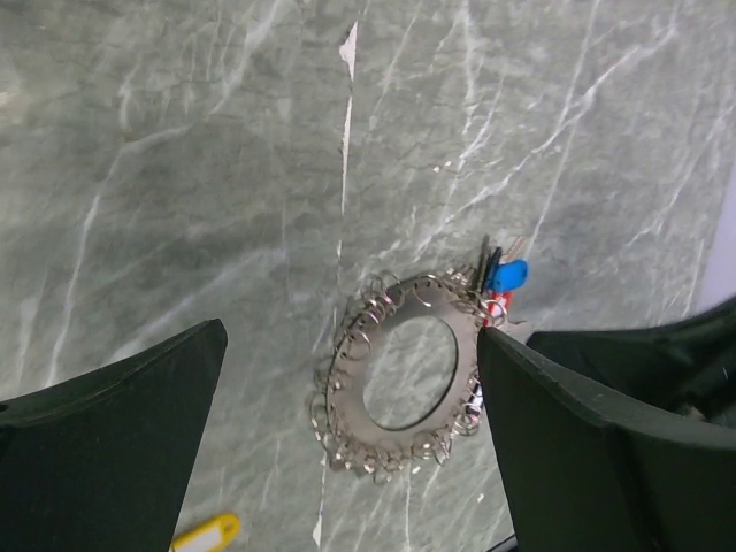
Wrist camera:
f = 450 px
Query: From the camera's view, to sweep the blue-tagged key near (x=507, y=278) away from the gripper, do you sweep to the right?
Result: yes
Query: If the yellow-tagged key near (x=213, y=535) tows the blue-tagged key near (x=507, y=278) behind it, which way is the pair heading in the image, right or left?
Result: left
Query: If you cut the picture in two and binned the half without the yellow-tagged key near (x=213, y=535), which half, right or left, did you bin?
Result: right
